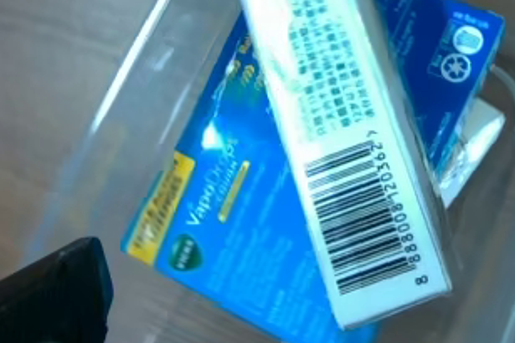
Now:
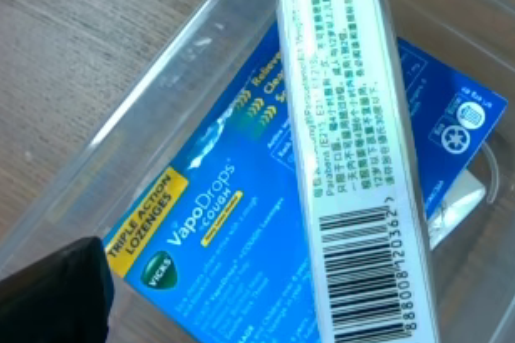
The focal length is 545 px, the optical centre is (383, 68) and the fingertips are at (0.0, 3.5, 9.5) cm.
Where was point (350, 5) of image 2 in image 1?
out of view
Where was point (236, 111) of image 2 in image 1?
[229, 82]
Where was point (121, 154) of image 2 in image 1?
[128, 146]
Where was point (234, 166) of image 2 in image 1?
[237, 138]
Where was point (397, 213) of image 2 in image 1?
[382, 145]
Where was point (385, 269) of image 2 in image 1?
[379, 204]
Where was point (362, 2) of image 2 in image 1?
out of view
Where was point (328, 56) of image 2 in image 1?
out of view
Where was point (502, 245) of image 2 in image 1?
out of view
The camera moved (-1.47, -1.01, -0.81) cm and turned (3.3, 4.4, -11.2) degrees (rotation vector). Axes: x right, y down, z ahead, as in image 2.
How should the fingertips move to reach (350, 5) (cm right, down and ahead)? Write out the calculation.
Match in image 1: out of view, so can't triangulate
Estimated depth ≈ 13.0 cm
Right of the camera = (x − centre x) × depth ÷ focal length = (350 − 383) × 13.0 ÷ 545 = -0.8 cm
Down from the camera = (y − centre y) × depth ÷ focal length = (5 − 68) × 13.0 ÷ 545 = -1.5 cm
Offset = (right, down, depth) − fingertips = (-0.8, -1.5, 13.0) − (0.0, 3.5, 9.5) = (-0.8, -5.0, 3.5) cm
Is that point where the fingertips would close? no
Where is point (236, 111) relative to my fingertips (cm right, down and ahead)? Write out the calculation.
Match in image 1: (229, 82)
Lens distortion: small
Corrected for the turn = (229, 82) rotated by (-3.3, -4.4, 11.2) degrees = (180, 79)
Disparity in x = 180 − 236 = -56 px
Pixels from centre = 180 − 383 = -203 px
Depth = (focal length × move right − pixels from centre × move ahead) ÷ disparity = (545 × (-1.47) − (-203) × (-0.81)) ÷ (-56) = (-801.15 − 164.43) ÷ (-56) = -965.58 ÷ (-56) = 17.2 cm
Right of the camera = (x − centre x) × depth ÷ focal length = (236 − 383) × 17.2 ÷ 545 = -4.6 cm
Down from the camera = (y − centre y) × depth ÷ focal length = (111 − 68) × 17.2 ÷ 545 = 1.4 cm
Offset = (right, down, depth) − fingertips = (-4.6, 1.4, 17.2) − (0.0, 3.5, 9.5) = (-4.6, -2.1, 7.7) cm
Is that point where the fingertips would close? no
